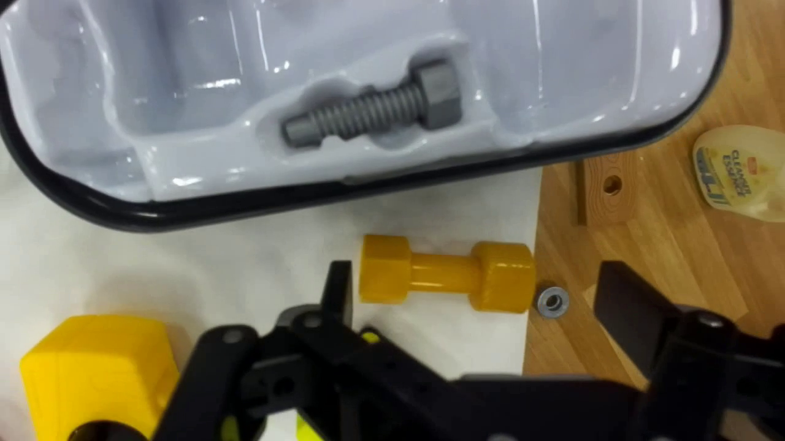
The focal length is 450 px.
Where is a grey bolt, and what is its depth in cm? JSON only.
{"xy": [373, 109], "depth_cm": 13.5}
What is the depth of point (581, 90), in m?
0.15
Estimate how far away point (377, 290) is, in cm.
17.6
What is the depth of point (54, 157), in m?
0.13
